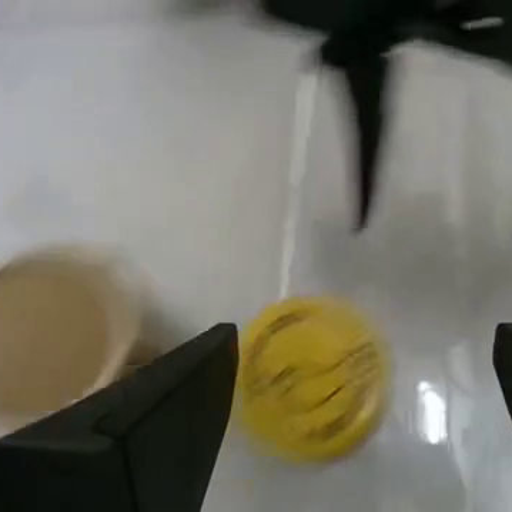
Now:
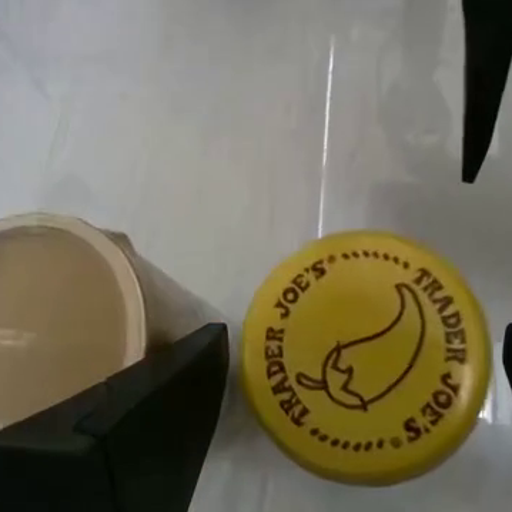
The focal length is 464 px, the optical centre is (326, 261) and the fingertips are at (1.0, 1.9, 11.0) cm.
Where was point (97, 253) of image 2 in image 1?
[88, 285]
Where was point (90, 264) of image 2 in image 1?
[83, 294]
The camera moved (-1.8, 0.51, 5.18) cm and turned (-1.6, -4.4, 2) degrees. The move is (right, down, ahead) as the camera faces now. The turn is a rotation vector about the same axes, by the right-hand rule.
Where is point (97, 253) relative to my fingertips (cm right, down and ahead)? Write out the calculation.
In image 1: (88, 285)
Lens distortion: too large to triangulate
Estimated depth ≈ 9.0 cm
Right of the camera = (x − centre x) × depth ÷ focal length = (97 − 326) × 9.0 ÷ 464 = -4.4 cm
Down from the camera = (y − centre y) × depth ÷ focal length = (253 − 261) × 9.0 ÷ 464 = -0.2 cm
From the fingertips = (right, down, depth) − fingertips = (-4.4, -0.2, 9.0) − (1.0, 1.9, 11.0) = (-5.4, -2.1, -2.0) cm
If I closed now, would that point be between the fingertips? no
